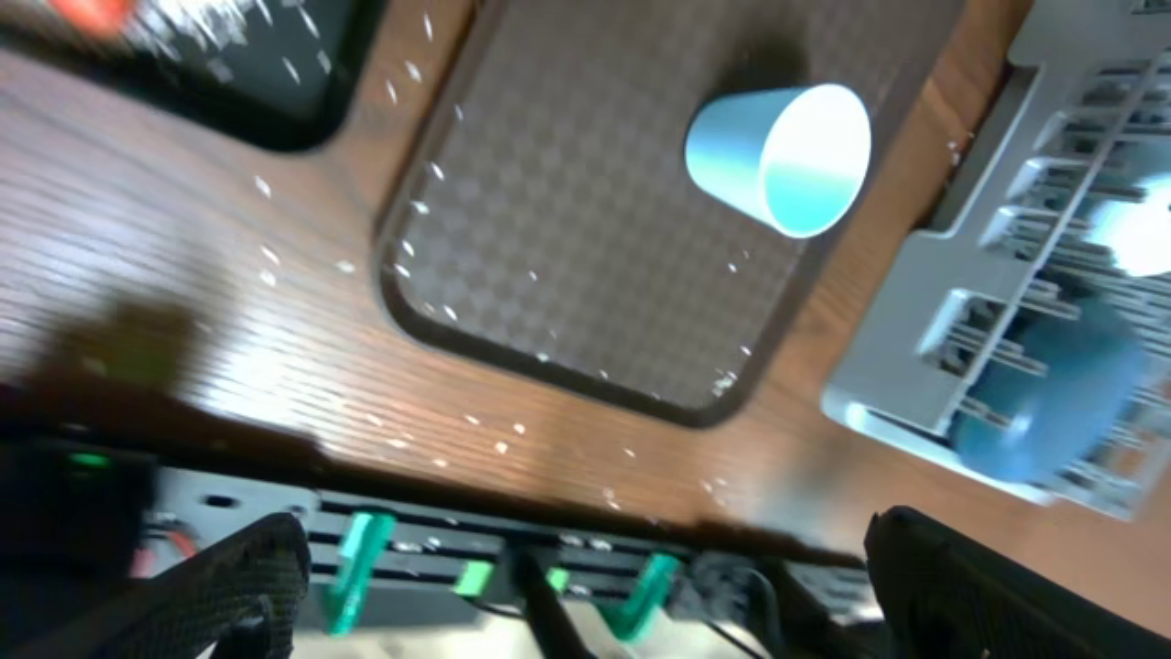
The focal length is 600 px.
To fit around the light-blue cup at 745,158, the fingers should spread 9.9 centimetres.
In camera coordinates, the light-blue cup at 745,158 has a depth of 30.4 centimetres.
